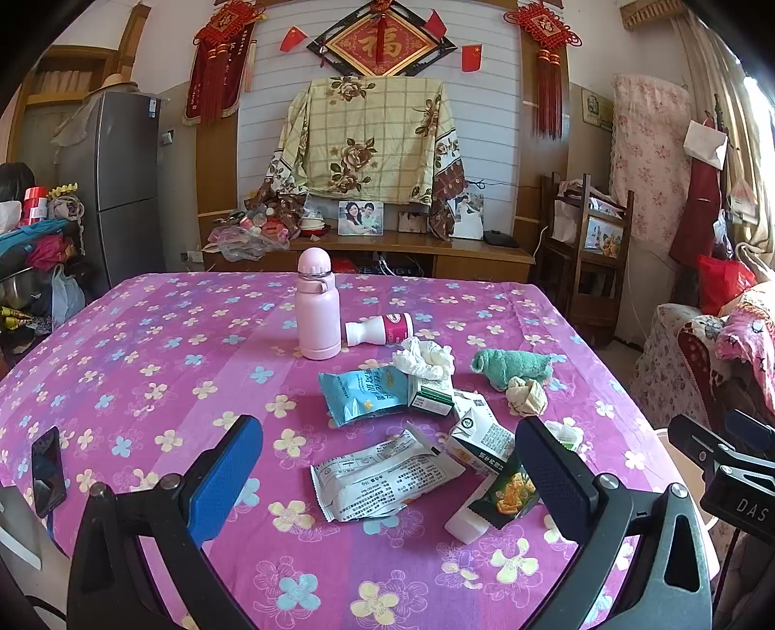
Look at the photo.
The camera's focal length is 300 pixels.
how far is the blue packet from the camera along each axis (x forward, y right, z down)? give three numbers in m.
(0.351, -0.010, 0.071)
